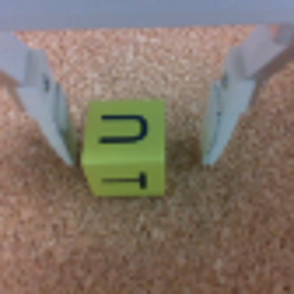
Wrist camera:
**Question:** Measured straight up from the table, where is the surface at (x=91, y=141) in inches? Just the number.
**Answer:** 1.4

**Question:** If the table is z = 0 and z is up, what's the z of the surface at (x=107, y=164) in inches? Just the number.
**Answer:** 1.3

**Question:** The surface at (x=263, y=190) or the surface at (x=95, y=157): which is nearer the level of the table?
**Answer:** surface at (x=263, y=190)

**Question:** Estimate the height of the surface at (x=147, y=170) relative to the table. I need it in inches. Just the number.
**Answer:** 1.1

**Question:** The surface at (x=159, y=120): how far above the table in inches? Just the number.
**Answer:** 1.4

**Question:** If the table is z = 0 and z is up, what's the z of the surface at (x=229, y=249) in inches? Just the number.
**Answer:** 0.0

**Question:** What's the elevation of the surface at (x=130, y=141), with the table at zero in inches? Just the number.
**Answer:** 1.4

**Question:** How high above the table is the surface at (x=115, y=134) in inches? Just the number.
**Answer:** 1.4

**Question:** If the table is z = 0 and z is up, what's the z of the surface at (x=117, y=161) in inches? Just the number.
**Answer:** 1.3

